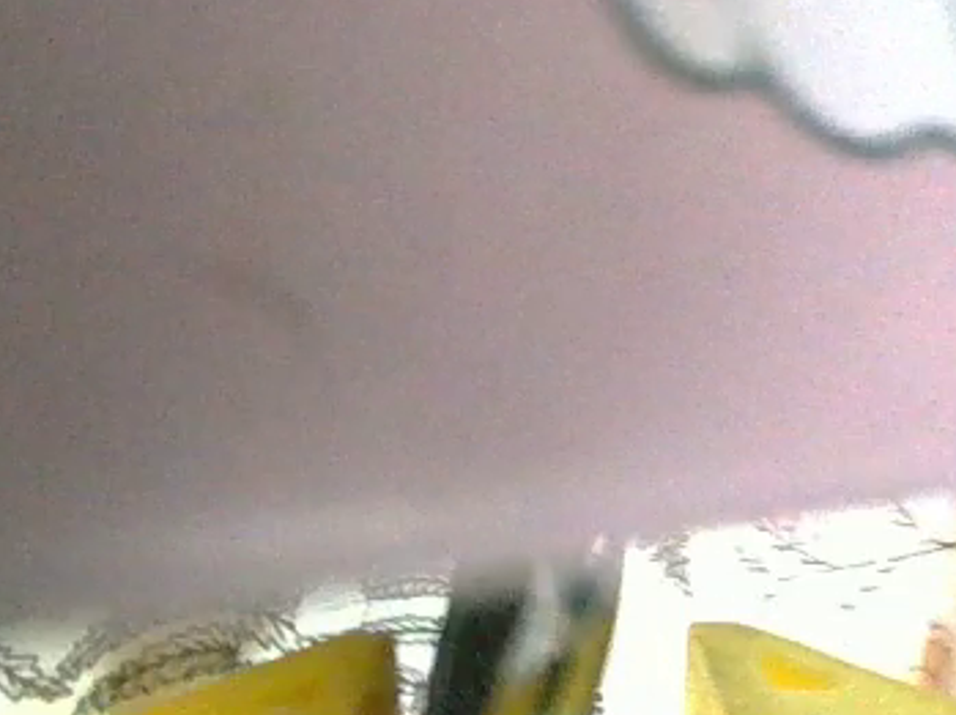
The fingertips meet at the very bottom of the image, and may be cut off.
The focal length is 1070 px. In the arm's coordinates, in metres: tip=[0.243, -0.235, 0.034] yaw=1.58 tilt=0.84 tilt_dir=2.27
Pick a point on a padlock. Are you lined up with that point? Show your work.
Padlock: pixel (510, 705)
Going straight down, the gripper lands at: (537, 679)
Gap right in the picture ~ -0.004 m
Gap up in the picture ~ -0.002 m
Picture right, in the arm's axes = (cos(yaw), sin(yaw)) = (cos(1.58), sin(1.58)) = (-0.009, 1.000)
Picture up, in the arm's axes = (-sin(yaw), cos(yaw)) = (-1.000, -0.009)
Move = gap right * picture right + gap up * picture up = -0.004 * (-0.009, 1.000) + (-0.002) * (-1.000, -0.009) = (0.002, -0.004) m
New position = tip + move = (0.243, -0.235) + (0.002, -0.004) = (0.245, -0.239) m
Distance to move = sqrt(0.002**2 + (-0.004)**2) = 0.004 m
Lined up (within 0.02 m)? 0.004 < 0.02, so yes
